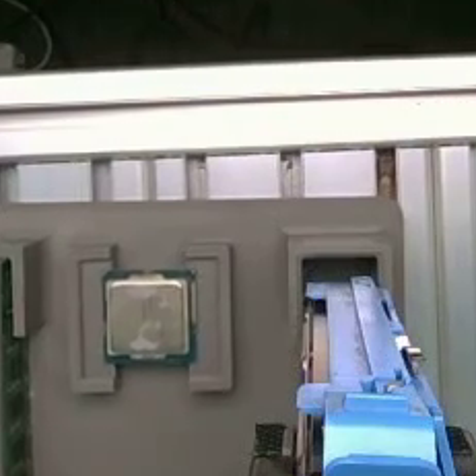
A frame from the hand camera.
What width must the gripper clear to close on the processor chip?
3.6 centimeters
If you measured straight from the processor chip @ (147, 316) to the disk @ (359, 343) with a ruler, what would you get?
15.2 centimeters
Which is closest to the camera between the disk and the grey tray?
the disk
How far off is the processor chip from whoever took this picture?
32.5 centimeters
